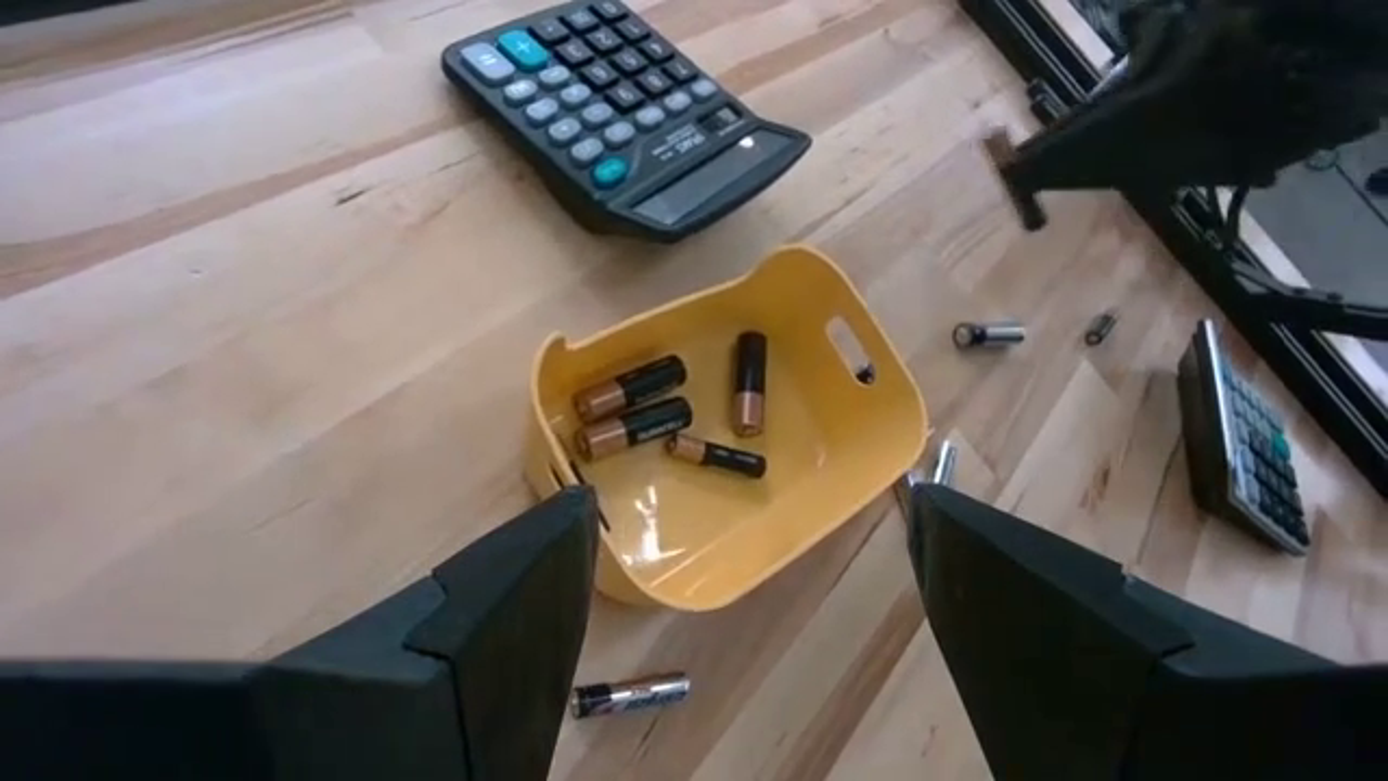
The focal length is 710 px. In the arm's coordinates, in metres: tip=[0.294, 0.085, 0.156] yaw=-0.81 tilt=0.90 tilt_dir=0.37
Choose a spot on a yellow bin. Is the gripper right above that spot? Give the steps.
Yellow bin: pixel (705, 532)
Going straight down, the gripper lands at: (523, 647)
Offset right in the picture ≈ 0.071 m
Offset up in the picture ≈ 0.050 m
Picture right, in the arm's axes = (cos(yaw), sin(yaw)) = (cos(-0.81), sin(-0.81)) = (0.689, -0.724)
Picture up, in the arm's axes = (-sin(yaw), cos(yaw)) = (0.724, 0.689)
Move = offset right × picture right + offset up × picture up = 0.071 × (0.689, -0.724) + 0.050 × (0.724, 0.689) = (0.085, -0.017) m
Target = tip + move = (0.294, 0.085) + (0.085, -0.017) = (0.379, 0.068) m
Length of the move = √(0.085² + (-0.017)²) = 0.087 m
Lined up (within 0.02 m)? 0.087 ≥ 0.02, so no
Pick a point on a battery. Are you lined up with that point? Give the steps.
Battery: pixel (653, 421)
Going straight down, the gripper lands at: (523, 647)
Offset right in the picture ≈ 0.040 m
Offset up in the picture ≈ 0.089 m
Picture right, in the arm's axes = (cos(yaw), sin(yaw)) = (cos(-0.81), sin(-0.81)) = (0.689, -0.724)
Picture up, in the arm's axes = (-sin(yaw), cos(yaw)) = (0.724, 0.689)
Move = offset right × picture right + offset up × picture up = 0.040 × (0.689, -0.724) + 0.089 × (0.724, 0.689) = (0.092, 0.032) m
Target = tip + move = (0.294, 0.085) + (0.092, 0.032) = (0.386, 0.117) m
Length of the move = √(0.092² + 0.032²) = 0.097 m
Lined up (within 0.02 m)? 0.097 ≥ 0.02, so no
